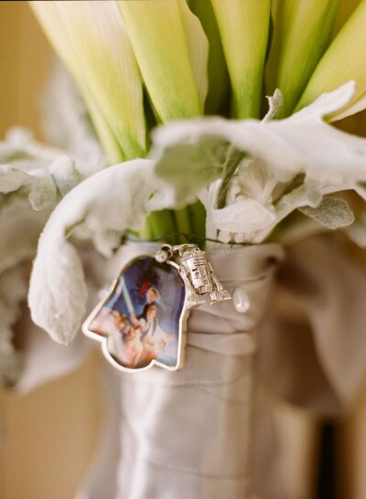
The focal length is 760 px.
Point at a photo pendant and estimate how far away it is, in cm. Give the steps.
Pixel: (154, 308)
Edge pixels: (108, 359), (203, 251)
Apparent size = √((203 - 108)² + (359 - 251)²) = 144 px
Real size ≈ 3.9 cm
Distance = focal length · real size / apparent size = 760 · 3.9 / 144 = 20.6 cm
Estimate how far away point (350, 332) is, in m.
0.274
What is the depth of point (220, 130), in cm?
16.1
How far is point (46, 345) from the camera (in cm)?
26.0
